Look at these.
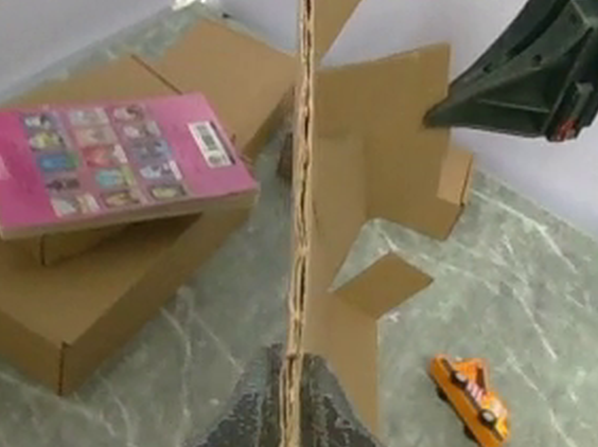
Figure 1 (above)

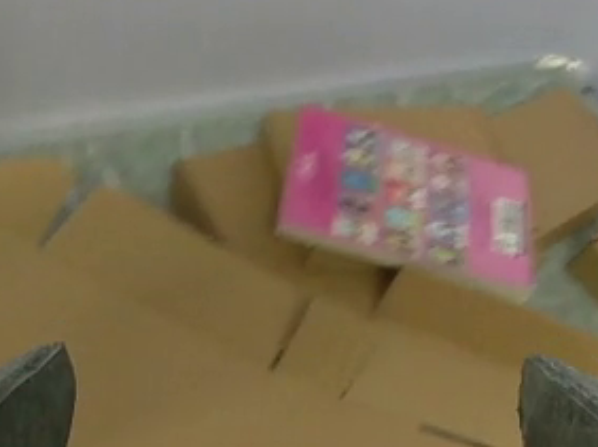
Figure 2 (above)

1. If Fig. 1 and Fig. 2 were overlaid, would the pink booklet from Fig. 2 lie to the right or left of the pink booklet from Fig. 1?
right
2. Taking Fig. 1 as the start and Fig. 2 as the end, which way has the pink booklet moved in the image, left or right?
right
